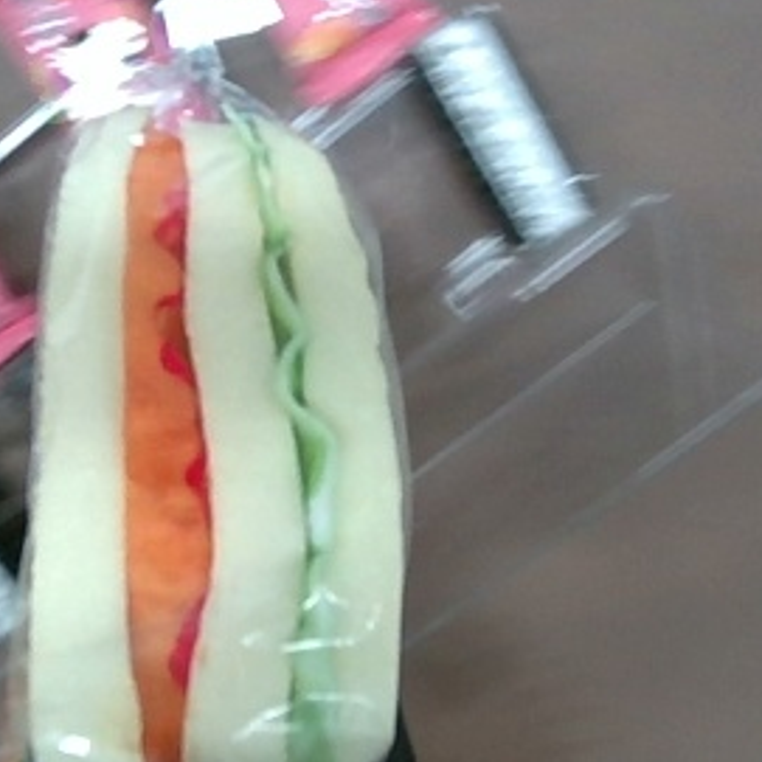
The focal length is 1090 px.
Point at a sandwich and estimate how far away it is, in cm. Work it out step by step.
Location: (206, 620)
Endpoints: (27, 563), (403, 580)
Size in the image = √((403 − 27)² + (580 − 563)²) = 376 px
True size ≈ 5.1 cm
Depth = focal length × true size ÷ size in the image = 1090 × 5.1 ÷ 376 = 14.8 cm
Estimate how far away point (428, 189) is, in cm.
48.2
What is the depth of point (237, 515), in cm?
14.5
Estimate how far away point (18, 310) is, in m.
0.440
